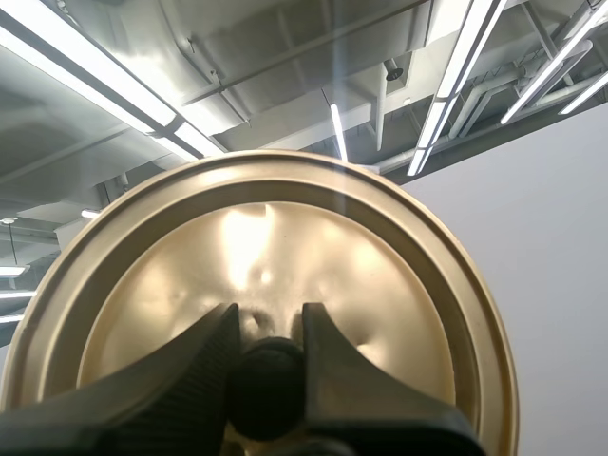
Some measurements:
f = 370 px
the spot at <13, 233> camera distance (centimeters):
353
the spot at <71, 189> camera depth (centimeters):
289
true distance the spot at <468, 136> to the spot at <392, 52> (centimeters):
217
